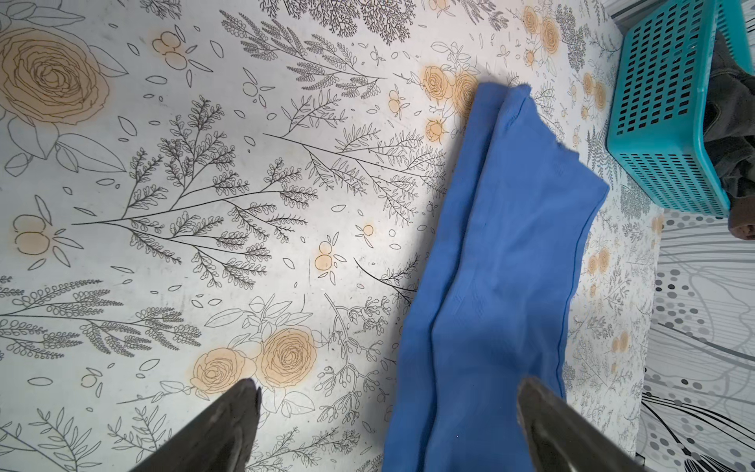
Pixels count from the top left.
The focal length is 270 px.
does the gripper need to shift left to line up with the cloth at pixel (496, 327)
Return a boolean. false
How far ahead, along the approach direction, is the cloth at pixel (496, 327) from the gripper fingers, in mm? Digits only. 136
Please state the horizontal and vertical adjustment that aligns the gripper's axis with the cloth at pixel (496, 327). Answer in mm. right by 115, down by 106
